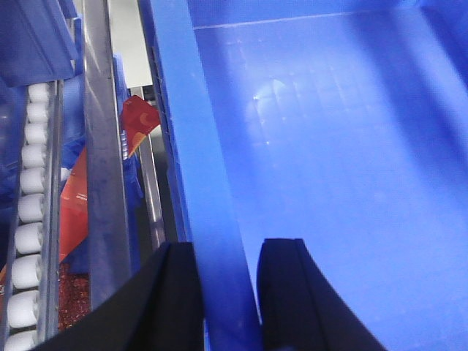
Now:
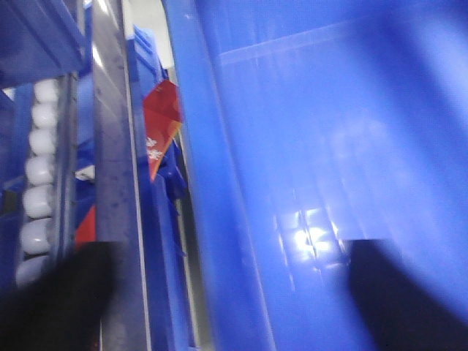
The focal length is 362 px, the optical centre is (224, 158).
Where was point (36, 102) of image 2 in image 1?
[30, 102]
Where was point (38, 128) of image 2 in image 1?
[31, 122]
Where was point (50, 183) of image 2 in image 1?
[43, 167]
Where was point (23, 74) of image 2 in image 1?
[20, 76]
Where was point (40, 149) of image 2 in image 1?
[33, 140]
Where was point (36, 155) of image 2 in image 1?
[30, 144]
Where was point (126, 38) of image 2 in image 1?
[113, 55]
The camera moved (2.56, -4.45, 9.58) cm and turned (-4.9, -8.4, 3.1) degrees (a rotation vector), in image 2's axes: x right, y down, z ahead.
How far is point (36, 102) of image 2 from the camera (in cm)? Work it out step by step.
Same point in image 1: (30, 102)
Lens distortion: small
With the camera's turn undone = (30, 102) rotated by (4.9, 8.4, -3.1) degrees = (88, 83)
Disparity in x = 88 - 36 = 52 px
Pixels from centre = 88 - 224 = -136 px
Depth = (focal length * move right - pixels from centre * move ahead) / disparity = (362 * 2.56 - (-136) * 9.58) / 52 = (926.72 - (-1302.88)) / 52 = 2229.6 / 52 = 42.9 cm
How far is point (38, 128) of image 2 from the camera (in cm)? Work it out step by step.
Same point in image 1: (31, 122)
Lens distortion: small
With the camera's turn undone = (31, 122) rotated by (4.9, 8.4, -3.1) degrees = (91, 102)
Disparity in x = 91 - 38 = 53 px
Pixels from centre = 91 - 224 = -133 px
Depth = (focal length * move right - pixels from centre * move ahead) / disparity = (362 * 2.56 - (-133) * 9.58) / 53 = (926.72 - (-1274.14)) / 53 = 2200.86 / 53 = 41.5 cm
